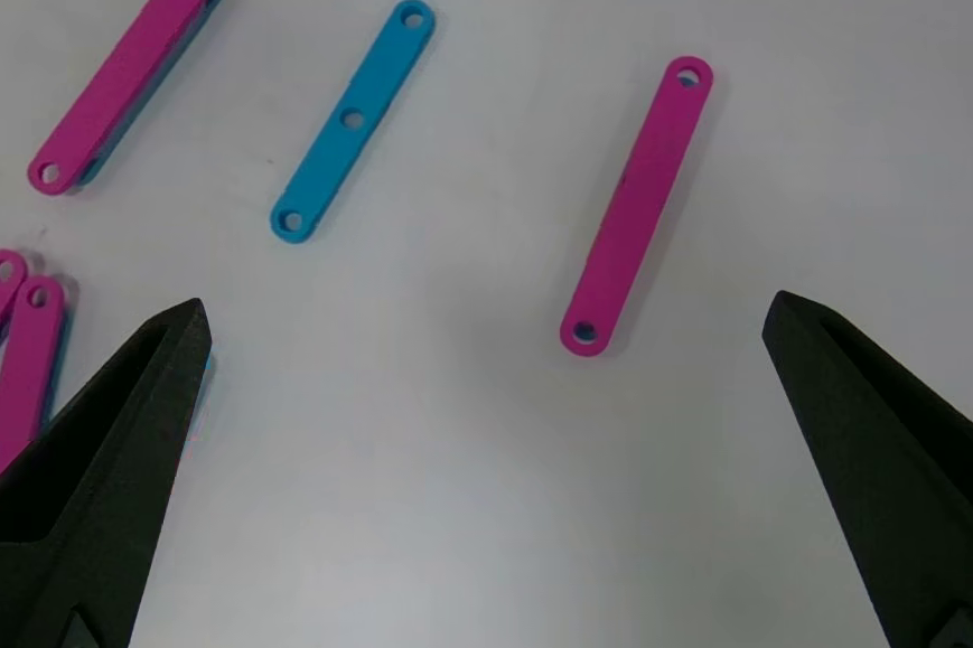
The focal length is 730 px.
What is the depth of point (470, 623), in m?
0.285
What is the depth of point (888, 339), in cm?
28.7
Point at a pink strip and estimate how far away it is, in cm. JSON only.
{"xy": [656, 156], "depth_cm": 29.0}
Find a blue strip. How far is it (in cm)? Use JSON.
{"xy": [398, 47], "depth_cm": 30.7}
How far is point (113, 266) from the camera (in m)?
0.314
